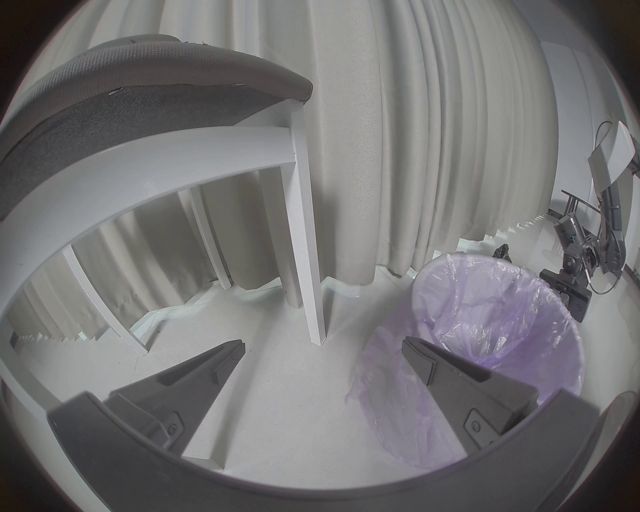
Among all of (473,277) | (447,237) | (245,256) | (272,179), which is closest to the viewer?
(473,277)

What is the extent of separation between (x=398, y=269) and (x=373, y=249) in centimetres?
12.7

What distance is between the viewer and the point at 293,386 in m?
0.281

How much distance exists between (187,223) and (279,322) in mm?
393

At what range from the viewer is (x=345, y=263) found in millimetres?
478

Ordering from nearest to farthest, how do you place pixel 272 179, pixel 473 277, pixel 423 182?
1. pixel 473 277
2. pixel 272 179
3. pixel 423 182

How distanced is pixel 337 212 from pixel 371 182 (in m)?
0.110

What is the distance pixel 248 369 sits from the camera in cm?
31.4

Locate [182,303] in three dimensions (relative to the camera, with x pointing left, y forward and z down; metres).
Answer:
(0.424, 0.435, 0.145)

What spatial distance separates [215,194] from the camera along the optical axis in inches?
14.23

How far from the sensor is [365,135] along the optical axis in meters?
0.308

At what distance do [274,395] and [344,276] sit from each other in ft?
1.138

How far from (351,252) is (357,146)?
259 mm

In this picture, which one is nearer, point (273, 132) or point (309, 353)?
point (273, 132)

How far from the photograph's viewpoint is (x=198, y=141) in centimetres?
9.1

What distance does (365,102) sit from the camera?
0.271 m

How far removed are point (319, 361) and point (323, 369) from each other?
0.020 m

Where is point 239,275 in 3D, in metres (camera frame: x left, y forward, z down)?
(0.232, 0.470, 0.054)

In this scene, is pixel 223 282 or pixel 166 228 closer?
pixel 166 228

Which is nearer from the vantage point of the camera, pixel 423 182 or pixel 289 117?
pixel 289 117

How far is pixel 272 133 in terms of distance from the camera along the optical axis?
141 millimetres

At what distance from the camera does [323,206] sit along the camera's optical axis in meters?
0.422

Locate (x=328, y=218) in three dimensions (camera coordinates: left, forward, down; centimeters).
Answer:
(-2.2, 43.3, -9.6)
